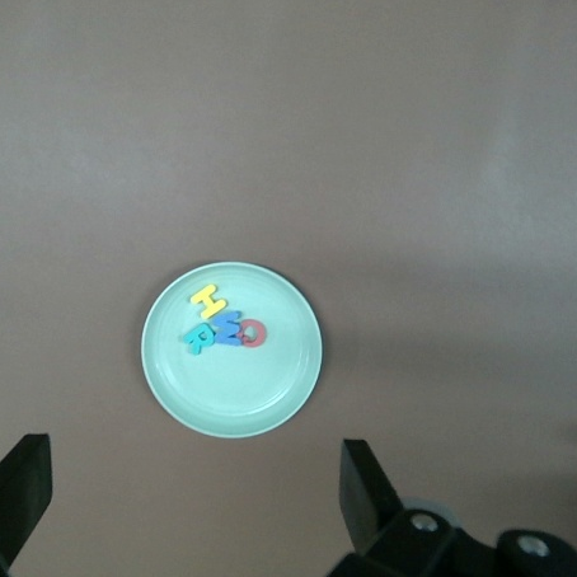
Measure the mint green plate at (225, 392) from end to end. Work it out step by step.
Actual size ≈ 19.9 cm
Edges: (141, 349), (320, 349)
Apparent size = 320 - 141 = 179 px
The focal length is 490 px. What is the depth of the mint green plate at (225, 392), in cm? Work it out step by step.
Depth = focal length · actual size / apparent size = 490 · 19.9 / 179 = 54.5 cm
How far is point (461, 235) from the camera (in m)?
0.544
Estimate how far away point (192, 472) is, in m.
0.590
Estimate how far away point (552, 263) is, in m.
0.543
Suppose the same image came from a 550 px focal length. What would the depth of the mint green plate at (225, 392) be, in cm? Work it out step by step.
Depth = focal length · actual size / apparent size = 550 · 19.9 / 179 = 61.1 cm
